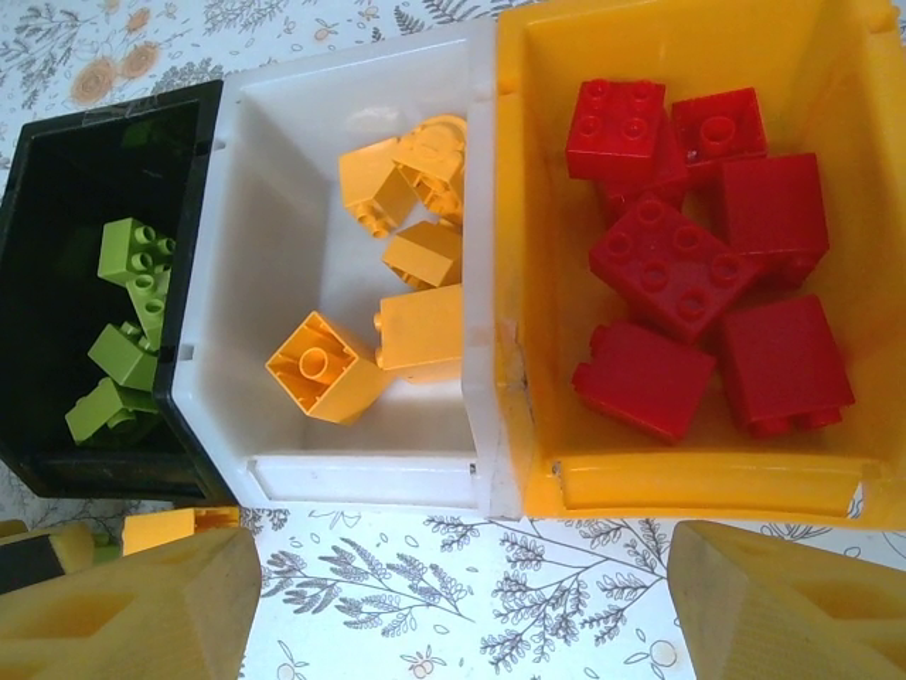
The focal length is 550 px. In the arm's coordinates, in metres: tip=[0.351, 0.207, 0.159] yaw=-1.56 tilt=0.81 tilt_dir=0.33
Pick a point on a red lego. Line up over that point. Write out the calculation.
Red lego: pixel (784, 374)
Spot straight below the gripper: (571, 531)
Gap right in the picture ≈ 0.079 m
Gap up in the picture ≈ 0.049 m
Picture right, in the arm's axes = (cos(yaw), sin(yaw)) = (cos(-1.56), sin(-1.56)) = (0.011, -1.000)
Picture up, in the arm's axes = (-sin(yaw), cos(yaw)) = (1.000, 0.011)
Move = gap right × picture right + gap up × picture up = 0.079 × (0.011, -1.000) + 0.049 × (1.000, 0.011) = (0.050, -0.078) m
New position = tip + move = (0.351, 0.207) + (0.050, -0.078) = (0.401, 0.129) m
Distance to move = √(0.050² + (-0.078)²) = 0.093 m
Lined up to begin with (within 0.02 m)? 0.093 ≥ 0.02, so no
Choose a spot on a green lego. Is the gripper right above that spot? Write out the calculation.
Green lego: pixel (121, 350)
Spot straight below the gripper: (571, 531)
Gap right in the picture ≈ -0.211 m
Gap up in the picture ≈ 0.088 m
Picture right, in the arm's axes = (cos(yaw), sin(yaw)) = (cos(-1.56), sin(-1.56)) = (0.011, -1.000)
Picture up, in the arm's axes = (-sin(yaw), cos(yaw)) = (1.000, 0.011)
Move = gap right × picture right + gap up × picture up = -0.211 × (0.011, -1.000) + 0.088 × (1.000, 0.011) = (0.086, 0.212) m
New position = tip + move = (0.351, 0.207) + (0.086, 0.212) = (0.437, 0.419) m
Distance to move = √(0.086² + 0.212²) = 0.229 m
Lined up (within 0.02 m)? 0.229 ≥ 0.02, so no
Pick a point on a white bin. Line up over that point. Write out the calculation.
White bin: pixel (281, 254)
Spot straight below the gripper: (571, 531)
Gap right in the picture ≈ -0.118 m
Gap up in the picture ≈ 0.123 m
Picture right, in the arm's axes = (cos(yaw), sin(yaw)) = (cos(-1.56), sin(-1.56)) = (0.011, -1.000)
Picture up, in the arm's axes = (-sin(yaw), cos(yaw)) = (1.000, 0.011)
Move = gap right × picture right + gap up × picture up = -0.118 × (0.011, -1.000) + 0.123 × (1.000, 0.011) = (0.122, 0.119) m
New position = tip + move = (0.351, 0.207) + (0.122, 0.119) = (0.473, 0.326) m
Distance to move = √(0.122² + 0.119²) = 0.170 m
Lined up to begin with (within 0.02 m)? 0.170 ≥ 0.02, so no
